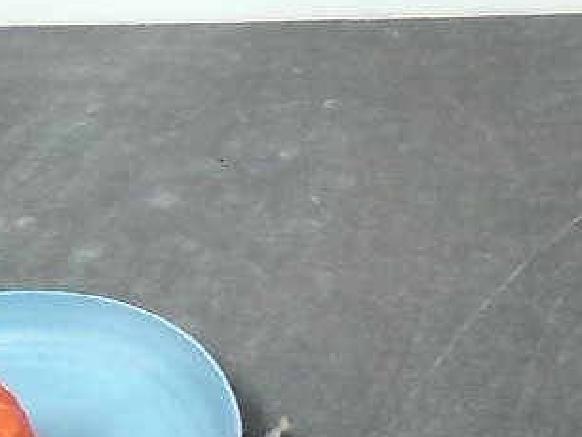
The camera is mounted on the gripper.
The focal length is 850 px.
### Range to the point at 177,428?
around 11.8 inches

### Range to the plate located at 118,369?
around 12.9 inches

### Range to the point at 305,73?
around 25.1 inches

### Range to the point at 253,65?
around 25.9 inches

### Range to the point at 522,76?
around 23.7 inches

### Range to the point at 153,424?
around 12.0 inches

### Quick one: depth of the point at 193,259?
around 16.3 inches

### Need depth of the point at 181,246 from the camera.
around 16.8 inches

